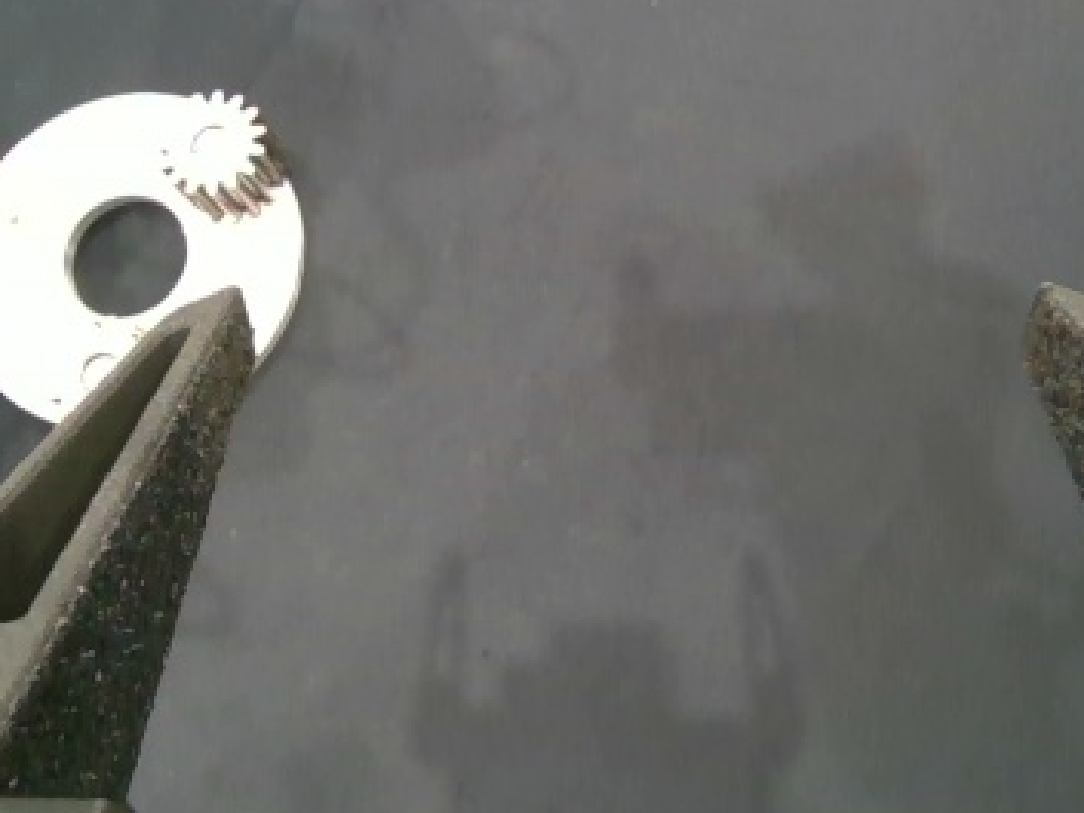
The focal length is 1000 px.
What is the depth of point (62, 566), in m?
0.081
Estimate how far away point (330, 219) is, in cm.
39.4
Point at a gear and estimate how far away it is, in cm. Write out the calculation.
Position in the image: (228, 173)
Edge pixels: (190, 122), (268, 200)
Apparent span = √((268 − 190)² + (200 − 122)²) = 110 px
Actual span ≈ 4.5 cm
Depth = focal length × actual span ÷ apparent span = 1000 × 4.5 ÷ 110 = 40.9 cm
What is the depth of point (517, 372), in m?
0.375
